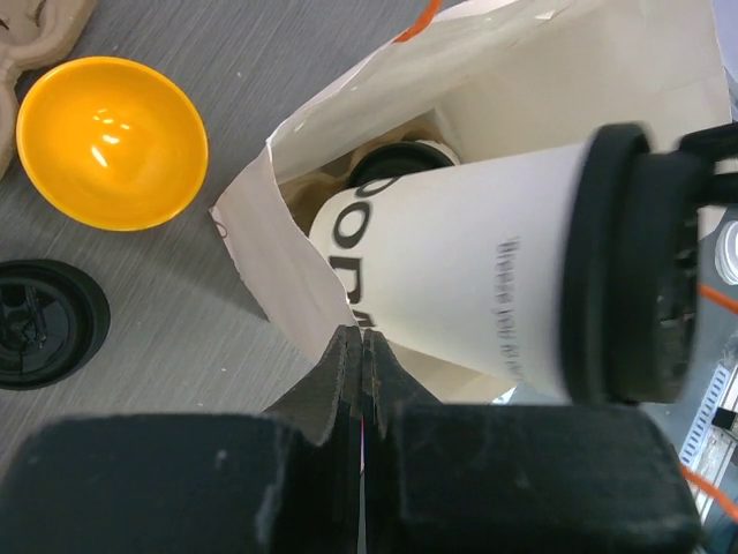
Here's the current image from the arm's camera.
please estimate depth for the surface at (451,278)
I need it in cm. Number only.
12.9
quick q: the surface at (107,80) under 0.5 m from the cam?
Yes.
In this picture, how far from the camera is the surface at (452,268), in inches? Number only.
5.0
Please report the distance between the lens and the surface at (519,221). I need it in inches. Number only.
4.5
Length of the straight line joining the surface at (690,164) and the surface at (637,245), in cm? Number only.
2.8
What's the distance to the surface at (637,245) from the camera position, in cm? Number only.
10.3
